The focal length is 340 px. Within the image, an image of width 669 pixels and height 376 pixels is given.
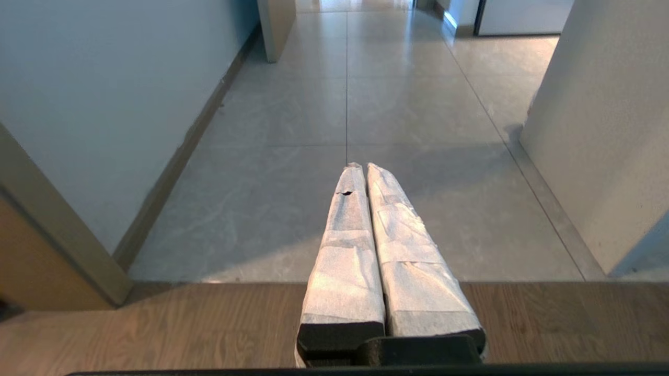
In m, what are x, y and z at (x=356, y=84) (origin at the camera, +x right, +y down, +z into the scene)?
(0.121, -0.553, 1.704)

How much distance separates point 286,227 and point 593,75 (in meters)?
0.930

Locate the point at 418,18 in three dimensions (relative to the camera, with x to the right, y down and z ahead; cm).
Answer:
(63.1, -129.1, 246.5)

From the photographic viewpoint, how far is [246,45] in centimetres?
201.6

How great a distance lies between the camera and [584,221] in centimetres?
92.9

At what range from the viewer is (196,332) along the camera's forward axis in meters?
0.784

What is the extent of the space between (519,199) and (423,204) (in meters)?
0.305

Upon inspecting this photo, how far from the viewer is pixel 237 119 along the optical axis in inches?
58.26

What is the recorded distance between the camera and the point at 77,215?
0.712 meters

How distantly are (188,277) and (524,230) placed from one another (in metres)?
0.941

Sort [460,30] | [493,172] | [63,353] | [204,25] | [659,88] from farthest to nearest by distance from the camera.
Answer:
[460,30]
[204,25]
[493,172]
[63,353]
[659,88]

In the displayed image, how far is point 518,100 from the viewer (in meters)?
1.524

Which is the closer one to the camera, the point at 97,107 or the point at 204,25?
the point at 97,107

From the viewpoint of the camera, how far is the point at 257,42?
2197 mm

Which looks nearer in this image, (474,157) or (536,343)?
(536,343)

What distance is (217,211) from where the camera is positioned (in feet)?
3.504

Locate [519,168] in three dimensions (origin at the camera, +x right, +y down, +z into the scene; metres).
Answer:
(0.652, -0.089, 1.175)

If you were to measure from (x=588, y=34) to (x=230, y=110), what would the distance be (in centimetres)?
131.9

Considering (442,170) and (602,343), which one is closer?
(602,343)

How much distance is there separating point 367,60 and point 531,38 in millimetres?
1068

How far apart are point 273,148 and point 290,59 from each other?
0.902 metres

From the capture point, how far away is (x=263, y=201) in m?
1.095

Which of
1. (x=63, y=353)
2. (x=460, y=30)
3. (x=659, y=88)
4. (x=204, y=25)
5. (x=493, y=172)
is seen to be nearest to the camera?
(x=659, y=88)
